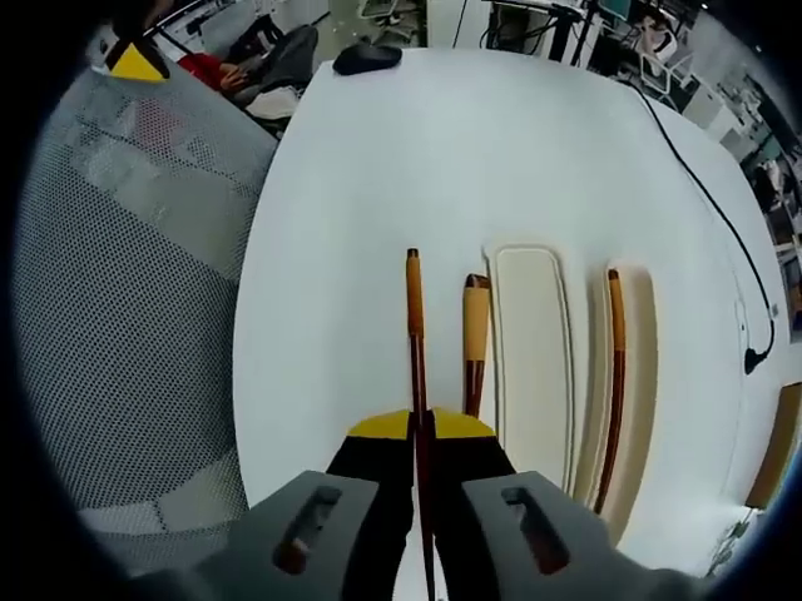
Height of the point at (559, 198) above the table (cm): 0
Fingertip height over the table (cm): 3
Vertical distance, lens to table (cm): 16
